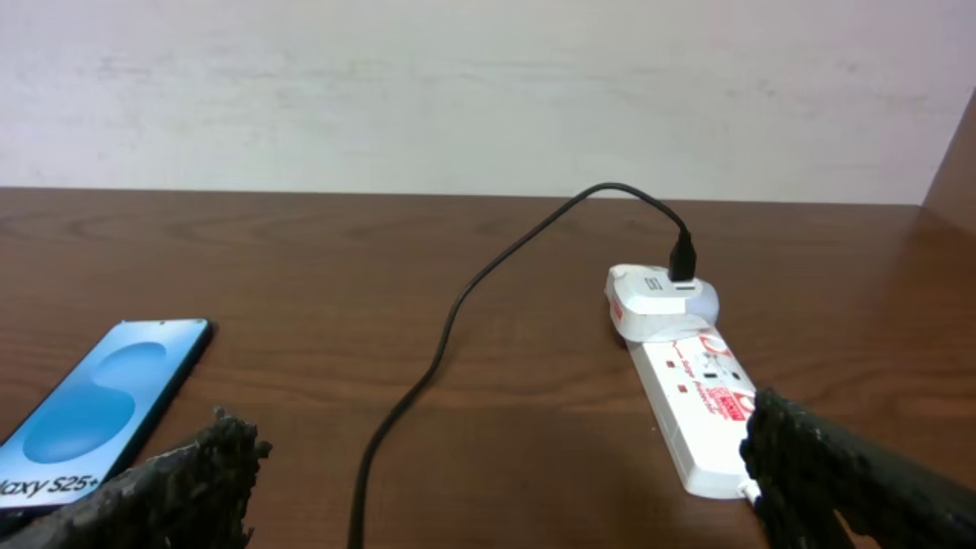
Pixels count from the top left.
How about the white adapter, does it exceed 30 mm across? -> yes
